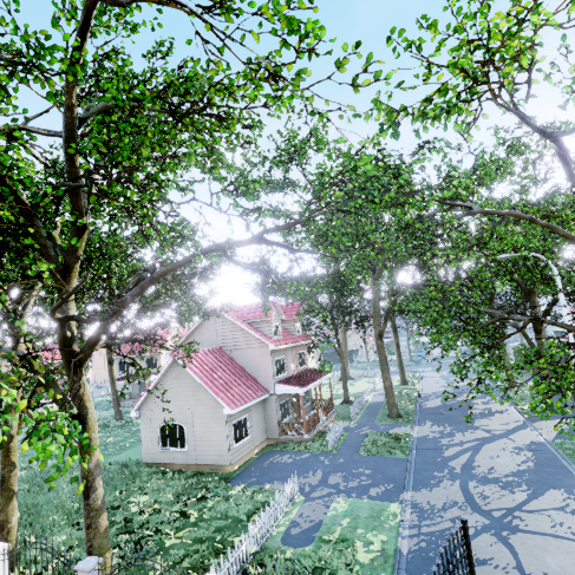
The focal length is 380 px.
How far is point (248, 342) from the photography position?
26.2 metres

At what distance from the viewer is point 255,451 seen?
23.5 metres

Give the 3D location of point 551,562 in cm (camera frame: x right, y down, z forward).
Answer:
(761, 796, 1137)

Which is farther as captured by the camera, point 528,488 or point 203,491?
point 203,491

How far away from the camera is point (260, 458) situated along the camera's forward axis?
22.2 meters

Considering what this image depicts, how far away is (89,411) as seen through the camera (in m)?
10.5

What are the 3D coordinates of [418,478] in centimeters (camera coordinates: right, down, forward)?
(606, 894, 1806)

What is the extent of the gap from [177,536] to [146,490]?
4.93 meters

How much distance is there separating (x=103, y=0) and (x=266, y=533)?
52.6ft

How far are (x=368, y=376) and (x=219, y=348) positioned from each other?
3146cm

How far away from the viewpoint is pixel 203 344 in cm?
2740

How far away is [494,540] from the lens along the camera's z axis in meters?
12.7

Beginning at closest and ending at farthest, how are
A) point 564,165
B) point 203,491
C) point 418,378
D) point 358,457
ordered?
1. point 564,165
2. point 203,491
3. point 358,457
4. point 418,378

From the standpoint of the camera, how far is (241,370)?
2545 cm

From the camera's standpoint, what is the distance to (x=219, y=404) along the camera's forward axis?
2106 centimetres

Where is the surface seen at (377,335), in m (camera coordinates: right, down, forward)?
(6.85, 3.76, 29.59)

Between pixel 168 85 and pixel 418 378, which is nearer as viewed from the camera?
pixel 168 85

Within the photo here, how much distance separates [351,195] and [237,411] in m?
15.1

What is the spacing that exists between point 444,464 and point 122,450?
21.5 m

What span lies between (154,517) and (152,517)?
95 mm

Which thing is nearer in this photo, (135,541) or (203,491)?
(135,541)

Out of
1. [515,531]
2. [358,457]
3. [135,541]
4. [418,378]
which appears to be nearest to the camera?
[515,531]

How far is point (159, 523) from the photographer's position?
1560cm
